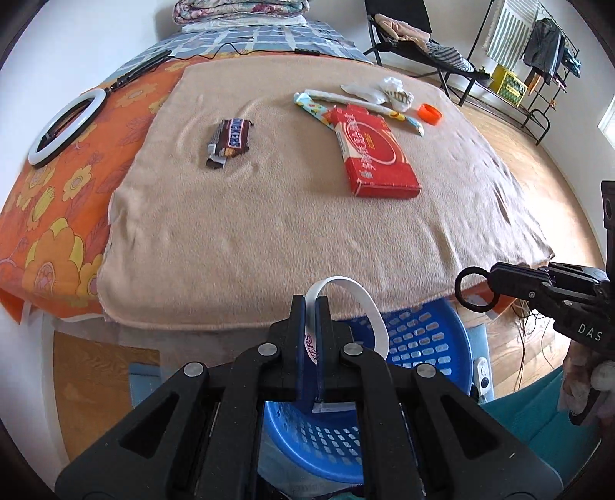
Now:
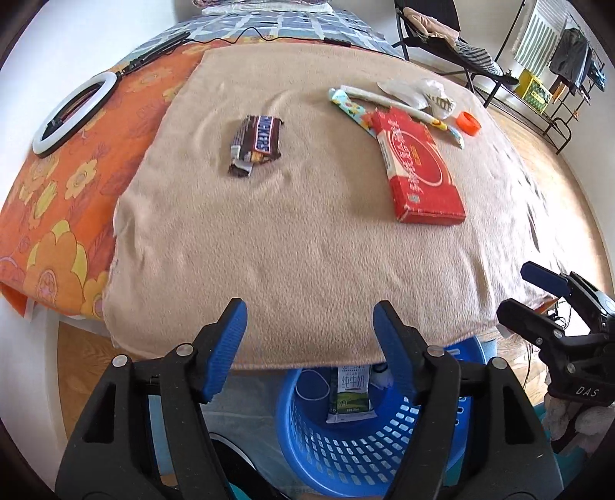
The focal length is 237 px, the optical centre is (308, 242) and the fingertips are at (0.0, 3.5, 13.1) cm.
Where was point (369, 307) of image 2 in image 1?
[329, 267]
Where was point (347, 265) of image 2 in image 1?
[307, 233]
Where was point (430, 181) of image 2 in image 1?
[383, 160]
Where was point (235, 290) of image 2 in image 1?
[211, 258]
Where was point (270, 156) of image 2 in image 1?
[241, 150]
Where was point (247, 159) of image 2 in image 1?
[221, 154]
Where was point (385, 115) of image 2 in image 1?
[342, 110]
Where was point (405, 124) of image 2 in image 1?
[362, 116]
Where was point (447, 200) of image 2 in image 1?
[400, 175]
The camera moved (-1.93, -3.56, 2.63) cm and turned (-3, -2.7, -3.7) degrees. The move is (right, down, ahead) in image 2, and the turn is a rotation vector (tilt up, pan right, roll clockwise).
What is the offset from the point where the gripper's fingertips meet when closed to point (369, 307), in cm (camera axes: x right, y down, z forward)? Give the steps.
Match in image 1: (329, 267)
Lens distortion: small
Corrected for the turn = (329, 267) rotated by (3, 2.7, 3.7) degrees = (339, 256)
Parallax in y = 256 - 307 = -51 px
Pixels from centre = 256 - 242 = 14 px
Depth = (focal length · move down - pixels from centre · move ahead) / parallax = (237 · (-3.56) - 14 · 2.63) / (-51) = (-843.72 - 36.82) / (-51) = -880.54 / (-51) = 17.3 cm
Right of the camera ≈ 4.7 cm
Down from the camera ≈ 4.9 cm
From the fingertips = (right, down, depth) - fingertips = (4.7, 4.9, 17.3) - (0.0, 3.5, 13.1) = (4.7, 1.4, 4.2) cm
Is that point where the fingertips would close? no
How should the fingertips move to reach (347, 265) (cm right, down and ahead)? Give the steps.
Match in image 1: (307, 233)
Lens distortion: small
Corrected for the turn = (307, 233) rotated by (3, 2.7, 3.7) degrees = (319, 221)
Parallax in y = 221 - 265 = -44 px
Pixels from centre = 221 - 242 = -21 px
Depth = (focal length · move down - pixels from centre · move ahead) / parallax = (237 · (-3.56) - (-21) · 2.63) / (-44) = (-843.72 - (-55.23)) / (-44) = -788.49 / (-44) = 17.9 cm
Right of the camera = (x - centre x) · depth / focal length = (347 - 308) · 17.9 / 237 = 2.9 cm
Down from the camera = (y - centre y) · depth / focal length = (265 - 242) · 17.9 / 237 = 1.7 cm
From the fingertips = (right, down, depth) - fingertips = (2.9, 1.7, 17.9) - (0.0, 3.5, 13.1) = (2.9, -1.8, 4.8) cm
Is that point where the fingertips would close? no
